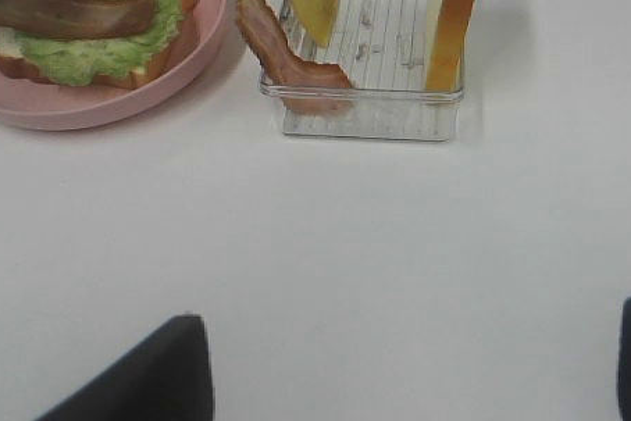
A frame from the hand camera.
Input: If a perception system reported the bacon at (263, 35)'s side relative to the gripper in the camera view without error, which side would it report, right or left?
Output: left
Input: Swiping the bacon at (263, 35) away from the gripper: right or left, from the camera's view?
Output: left
